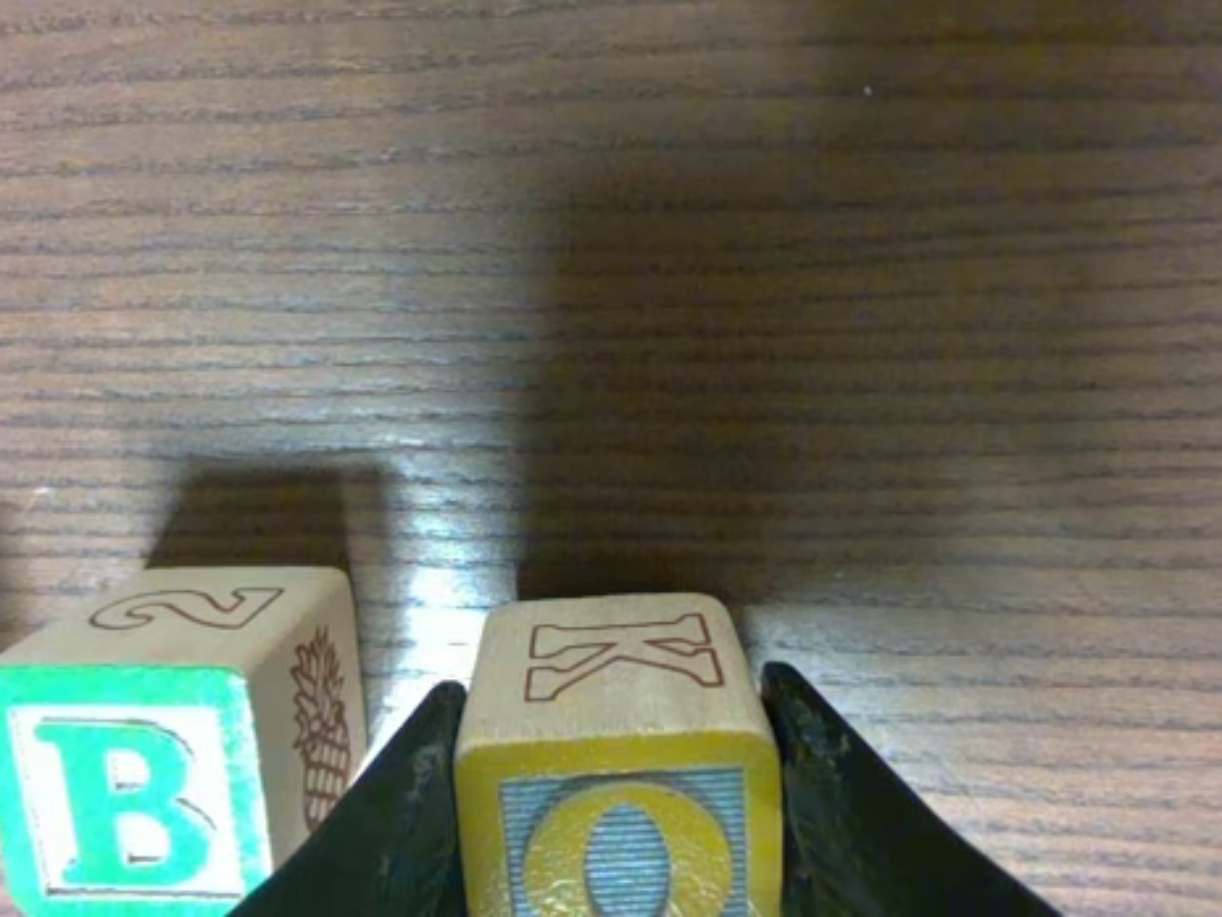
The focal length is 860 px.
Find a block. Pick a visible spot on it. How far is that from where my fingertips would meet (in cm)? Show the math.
Where the fingertips would meet: pixel (593, 753), depth ≈ 9.5 cm
Block: pixel (617, 757), depth ≈ 7.8 cm
Forward = object depth − fingertip depth = 7.8 − 9.5 = -1.7 cm
Right of the fingertips ≈ 0.2 cm
Down from the fingertips ≈ -0.6 cm
Straight-line distance = √(forward² + right² + down²) = √((-1.7)² + 0.2² + (-0.6)²) = 1.8 cm
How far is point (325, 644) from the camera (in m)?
0.104
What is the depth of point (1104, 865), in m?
0.114
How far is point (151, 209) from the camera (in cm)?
10.8
